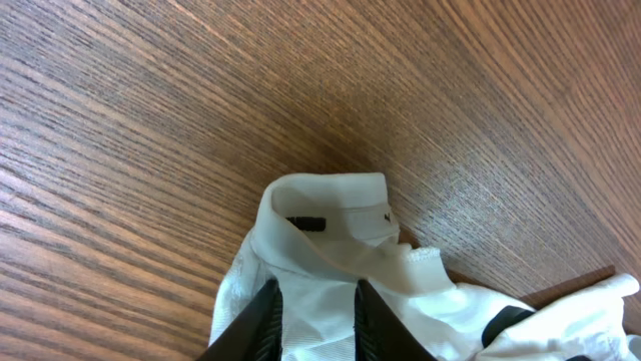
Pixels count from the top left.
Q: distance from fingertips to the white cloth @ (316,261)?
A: Approximately 1.9 cm.
